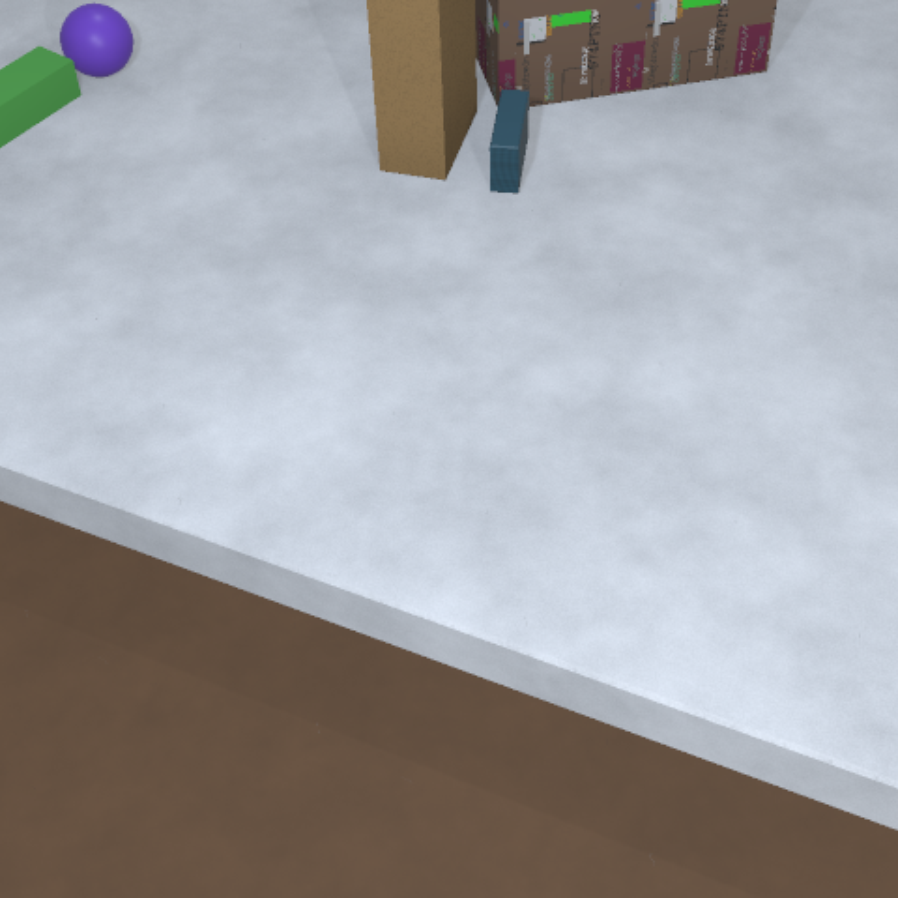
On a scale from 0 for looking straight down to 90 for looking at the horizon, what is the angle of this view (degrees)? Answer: 43
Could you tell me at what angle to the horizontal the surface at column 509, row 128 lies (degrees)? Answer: 1
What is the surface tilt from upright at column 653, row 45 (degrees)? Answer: 0
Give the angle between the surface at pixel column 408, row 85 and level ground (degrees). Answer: 90
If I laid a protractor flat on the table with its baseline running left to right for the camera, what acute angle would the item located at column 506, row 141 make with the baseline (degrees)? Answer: 82
